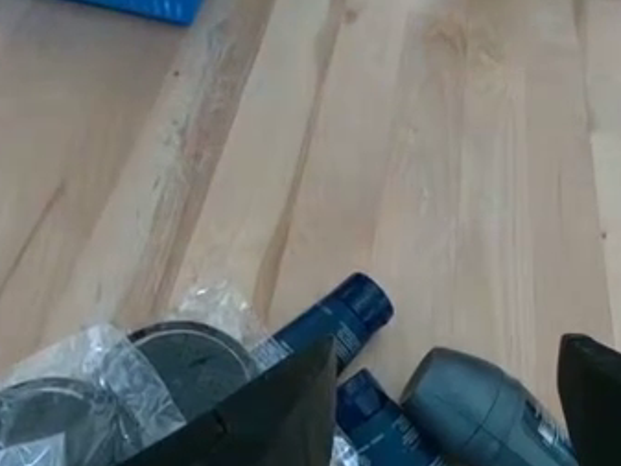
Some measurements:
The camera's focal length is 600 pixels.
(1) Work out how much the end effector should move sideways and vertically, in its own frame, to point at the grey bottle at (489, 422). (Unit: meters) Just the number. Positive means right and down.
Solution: (0.030, 0.093)
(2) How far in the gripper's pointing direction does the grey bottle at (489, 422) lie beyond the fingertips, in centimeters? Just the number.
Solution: 10.9
